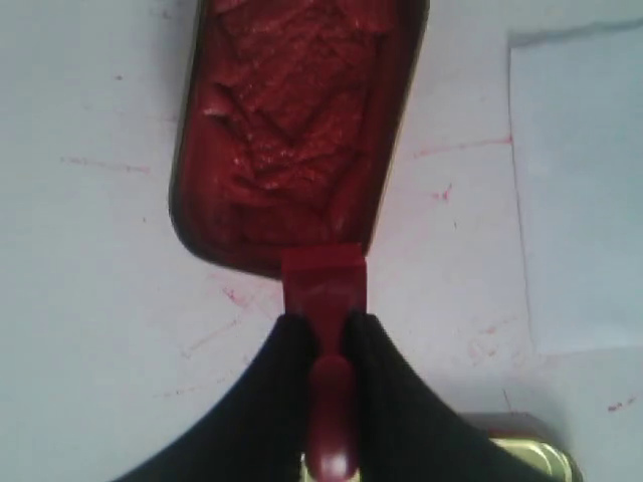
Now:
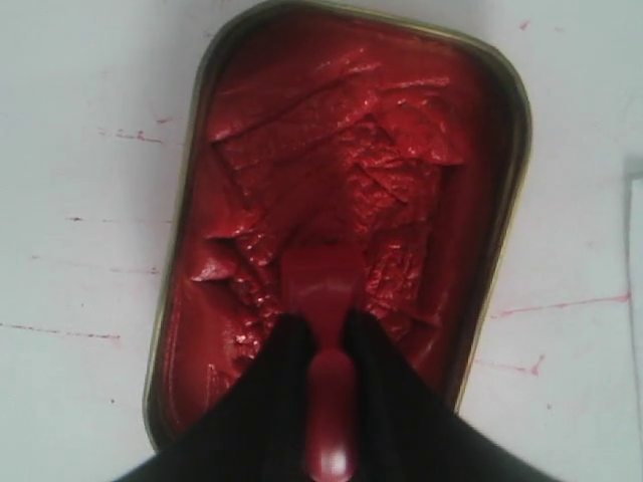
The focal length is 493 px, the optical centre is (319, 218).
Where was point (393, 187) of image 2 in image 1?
[344, 53]
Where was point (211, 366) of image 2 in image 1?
[215, 180]
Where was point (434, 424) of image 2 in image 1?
on the gripper
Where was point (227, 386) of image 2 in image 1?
[227, 196]
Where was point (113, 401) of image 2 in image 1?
[144, 219]
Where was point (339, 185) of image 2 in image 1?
[306, 51]
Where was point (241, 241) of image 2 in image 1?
[236, 91]
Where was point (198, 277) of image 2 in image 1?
[206, 111]
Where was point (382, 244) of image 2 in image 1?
[336, 97]
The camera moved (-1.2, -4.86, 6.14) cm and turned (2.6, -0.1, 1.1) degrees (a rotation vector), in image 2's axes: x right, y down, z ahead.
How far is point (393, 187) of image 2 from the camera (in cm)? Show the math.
Same point in image 1: (344, 53)
Lens distortion: small
Without the rotation = (344, 53) rotated by (-2.6, 0.1, -1.1) degrees = (342, 77)
Parallax in y = 77 − 187 = -110 px
Pixels from centre = 77 − 218 = -141 px
Depth = (focal length × move down − pixels from centre × move ahead) ÷ parallax = (493 × (-4.86) − (-141) × 6.14) ÷ (-110) = (-2395.98 − (-865.74)) ÷ (-110) = -1530.24 ÷ (-110) = 13.9 cm
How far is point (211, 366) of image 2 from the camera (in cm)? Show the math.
Same point in image 1: (215, 180)
Lens distortion: small
Without the rotation = (215, 180) rotated by (-2.6, 0.1, -1.1) degrees = (216, 204)
Parallax in y = 204 − 366 = -162 px
Pixels from centre = 204 − 218 = -14 px
Depth = (focal length × move down − pixels from centre × move ahead) ÷ parallax = (493 × (-4.86) − (-14) × 6.14) ÷ (-162) = (-2395.98 − (-85.96)) ÷ (-162) = -2310.02 ÷ (-162) = 14.3 cm
